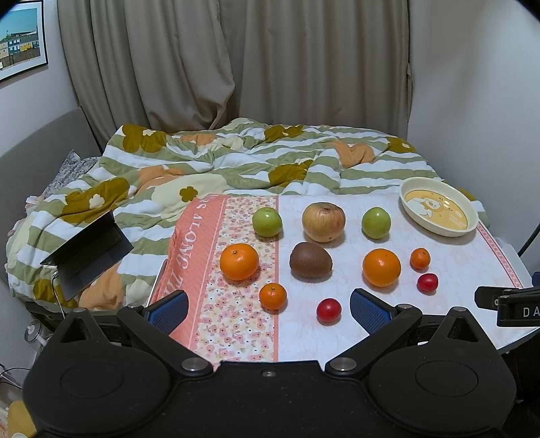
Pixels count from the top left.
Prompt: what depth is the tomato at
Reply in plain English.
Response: The scene depth at the tomato is 0.307 m.

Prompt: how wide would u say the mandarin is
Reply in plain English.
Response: From the image, the width of the mandarin is estimated at 0.036 m.

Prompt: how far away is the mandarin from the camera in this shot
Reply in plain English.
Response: Seen from the camera, the mandarin lies at a depth of 0.325 m.

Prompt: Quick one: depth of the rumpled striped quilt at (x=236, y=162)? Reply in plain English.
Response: Judging by eye, the rumpled striped quilt is 1.027 m from the camera.

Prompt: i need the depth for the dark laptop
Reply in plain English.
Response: Judging by eye, the dark laptop is 0.695 m from the camera.

